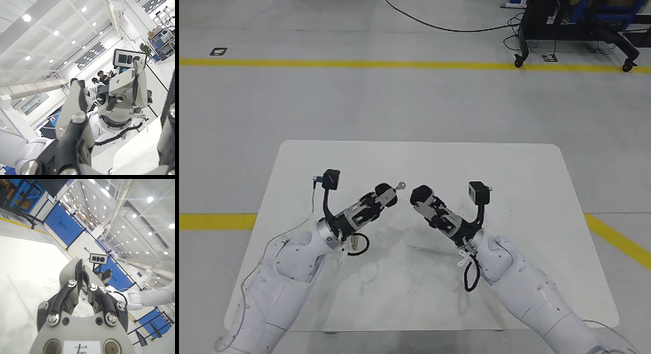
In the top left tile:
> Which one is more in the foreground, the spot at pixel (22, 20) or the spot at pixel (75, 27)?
the spot at pixel (22, 20)
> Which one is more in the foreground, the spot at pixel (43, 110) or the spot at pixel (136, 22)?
the spot at pixel (136, 22)
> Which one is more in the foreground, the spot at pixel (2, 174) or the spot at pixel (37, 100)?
the spot at pixel (2, 174)
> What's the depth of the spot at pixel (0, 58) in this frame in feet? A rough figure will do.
16 feet
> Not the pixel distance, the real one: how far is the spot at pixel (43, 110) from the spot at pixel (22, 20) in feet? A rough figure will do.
12 feet
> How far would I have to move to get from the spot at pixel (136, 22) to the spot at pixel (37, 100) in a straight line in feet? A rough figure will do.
17 feet
